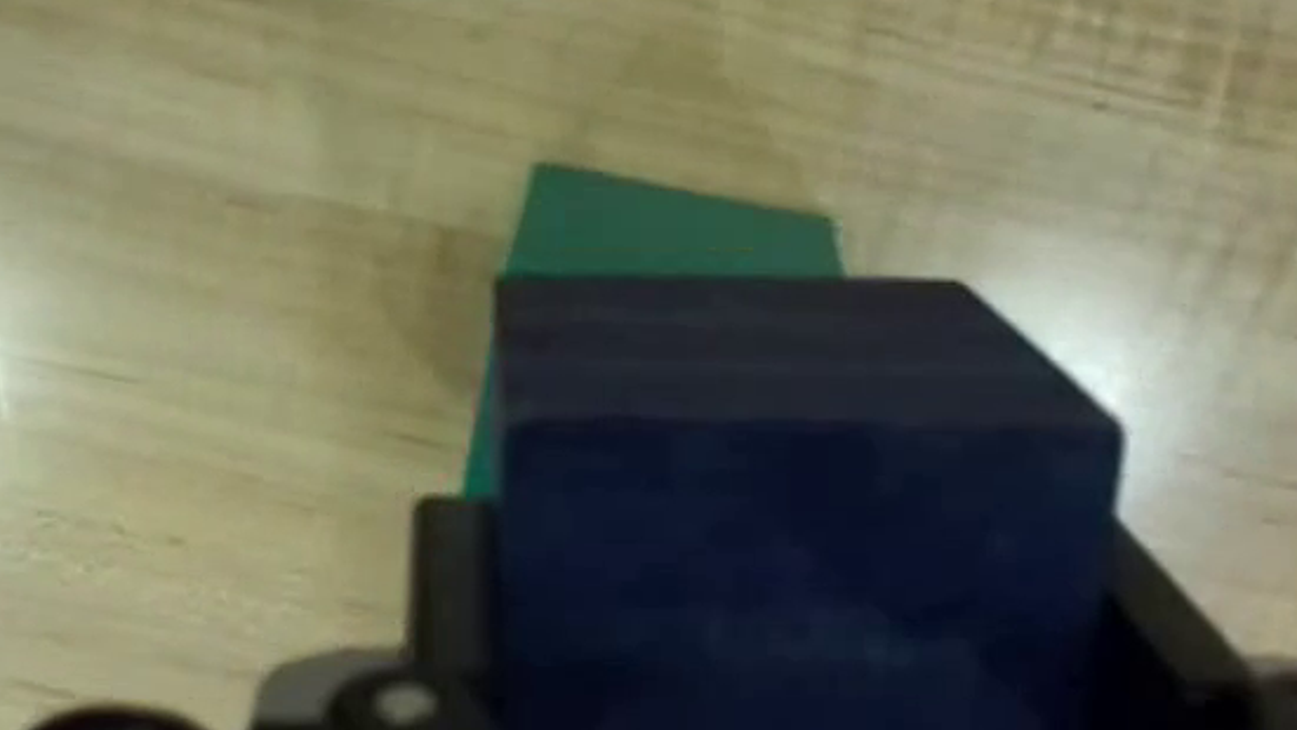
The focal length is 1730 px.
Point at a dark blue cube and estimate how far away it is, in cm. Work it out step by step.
Position in the image: (813, 467)
Edges: (500, 611), (1095, 611)
Span in pixels = 1095 - 500 = 595 px
Real span ≈ 4.9 cm
Depth = focal length * real span / span in pixels = 1730 * 4.9 / 595 = 14.2 cm
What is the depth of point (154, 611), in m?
0.290
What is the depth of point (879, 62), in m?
0.243
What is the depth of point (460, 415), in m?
0.271
